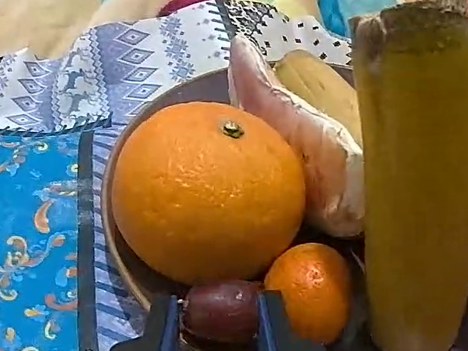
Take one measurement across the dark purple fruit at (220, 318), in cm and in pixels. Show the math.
Actual size ≈ 1.8 cm
Edge pixels: (219, 342), (222, 282)
Size in pixels = √((222 - 219)² + (342 - 282)²) = 60 px
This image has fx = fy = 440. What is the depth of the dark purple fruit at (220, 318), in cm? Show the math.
Distance from the camera = focal length × actual size / size in pixels = 440 × 1.8 / 60 = 13.2 cm
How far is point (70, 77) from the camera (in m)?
0.34
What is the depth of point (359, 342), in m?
0.14
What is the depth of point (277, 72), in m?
0.21
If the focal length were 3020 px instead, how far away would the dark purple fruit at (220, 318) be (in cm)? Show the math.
Distance from the camera = focal length × actual size / size in pixels = 3020 × 1.8 / 60 = 90.6 cm
